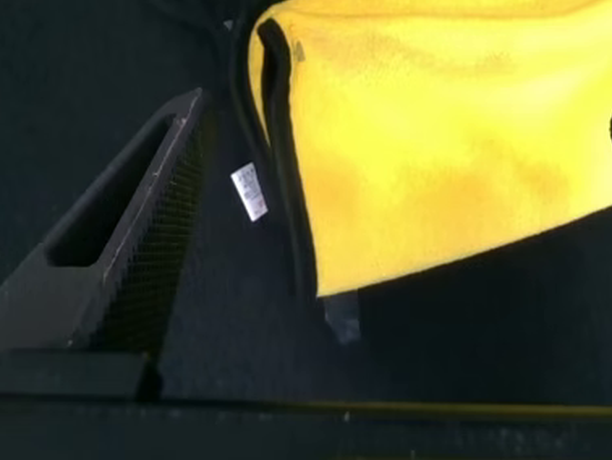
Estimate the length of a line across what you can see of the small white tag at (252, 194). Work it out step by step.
True span ≈ 2.5 cm
Edges: (240, 168), (262, 216)
Span in the image = sqrt((262 - 240)^2 + (216 - 168)^2) = 53 px
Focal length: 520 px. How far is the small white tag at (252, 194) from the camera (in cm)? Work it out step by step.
Distance = focal length * true span / span in the image = 520 * 2.5 / 53 = 24.5 cm
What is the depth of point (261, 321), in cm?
24.2
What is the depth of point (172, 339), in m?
0.237
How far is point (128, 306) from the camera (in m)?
0.086
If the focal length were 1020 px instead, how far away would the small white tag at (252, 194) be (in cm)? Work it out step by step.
Distance = focal length * true span / span in the image = 1020 * 2.5 / 53 = 48.1 cm
